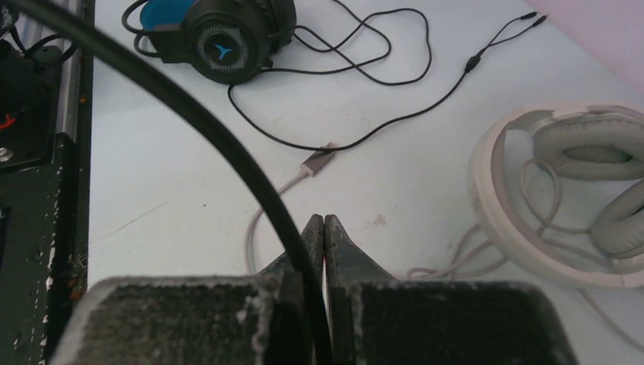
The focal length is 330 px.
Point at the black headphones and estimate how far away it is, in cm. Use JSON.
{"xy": [218, 34], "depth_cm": 35.3}
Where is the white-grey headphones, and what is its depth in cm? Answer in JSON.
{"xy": [586, 136], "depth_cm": 30.2}
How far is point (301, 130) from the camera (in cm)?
38.4
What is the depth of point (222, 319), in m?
0.03
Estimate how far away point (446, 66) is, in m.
0.47
